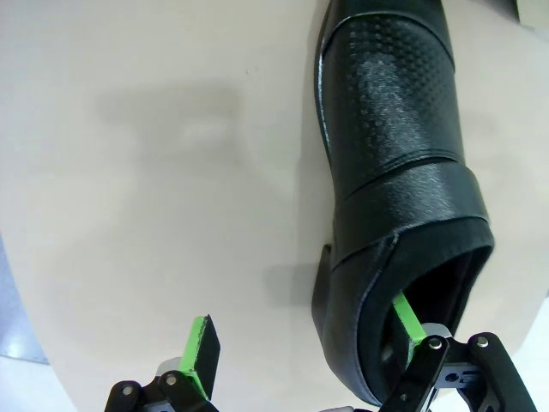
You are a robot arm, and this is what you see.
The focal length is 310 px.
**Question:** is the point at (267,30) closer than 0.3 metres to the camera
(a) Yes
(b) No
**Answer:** a

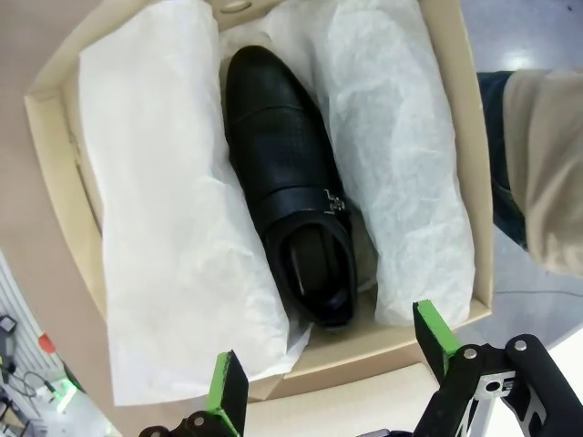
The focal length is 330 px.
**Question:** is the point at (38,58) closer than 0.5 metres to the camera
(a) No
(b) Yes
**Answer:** b

